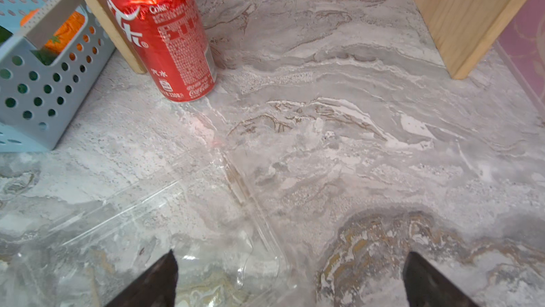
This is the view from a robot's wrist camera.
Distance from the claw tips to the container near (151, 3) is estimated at 19.7 centimetres.
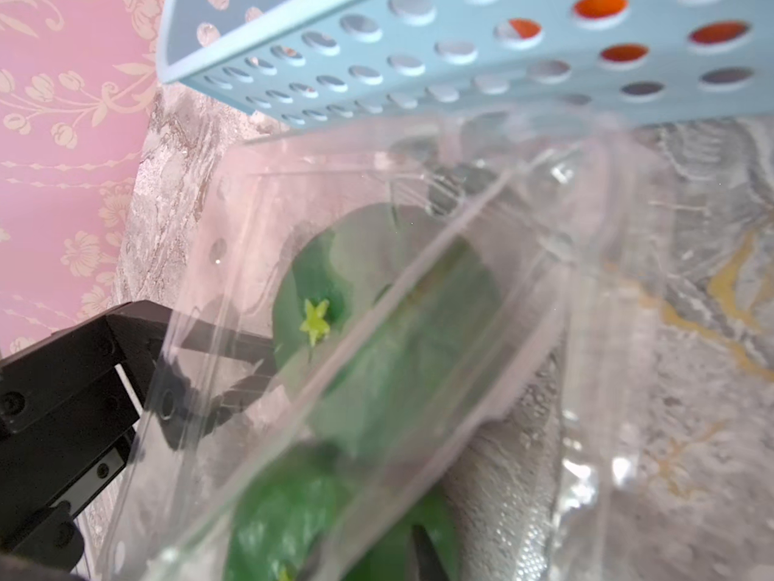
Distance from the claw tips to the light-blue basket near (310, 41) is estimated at 13.1 centimetres.
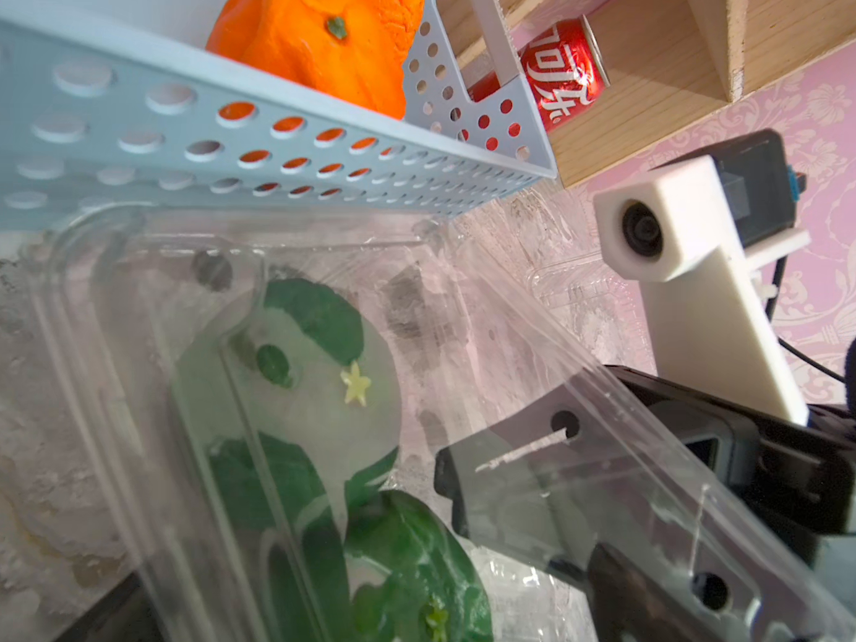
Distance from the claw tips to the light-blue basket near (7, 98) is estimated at 11.1 centimetres.
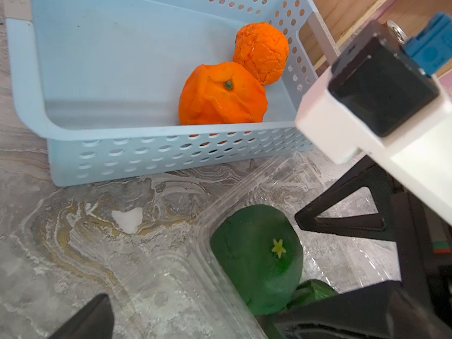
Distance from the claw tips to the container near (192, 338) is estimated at 13.1 centimetres.
